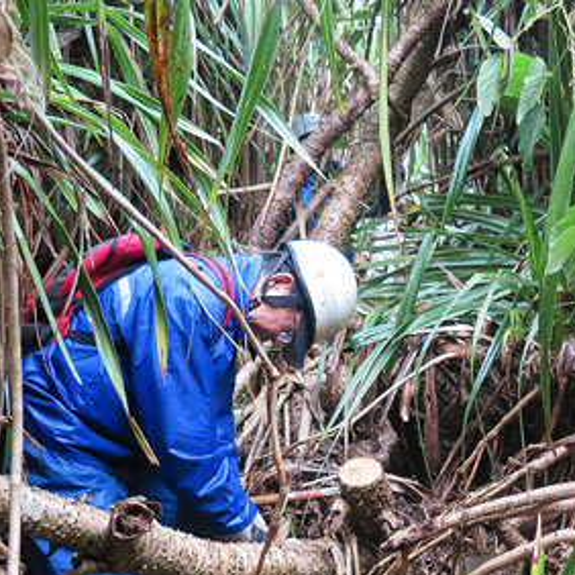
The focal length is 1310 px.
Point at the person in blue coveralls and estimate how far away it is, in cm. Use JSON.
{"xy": [168, 425], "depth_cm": 270.7}
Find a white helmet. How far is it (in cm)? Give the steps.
Pixel: (323, 292)
Opposite edges: (298, 363), (323, 243)
Apparent size = sqrt((323 - 298)**2 + (363 - 243)**2) = 123 px
Real size ~ 27.3 cm
Depth = focal length * real size / apparent size = 1310 * 27.3 / 123 = 290.8 cm
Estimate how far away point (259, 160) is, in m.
3.46
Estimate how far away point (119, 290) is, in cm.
267.5
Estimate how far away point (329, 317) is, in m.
2.92
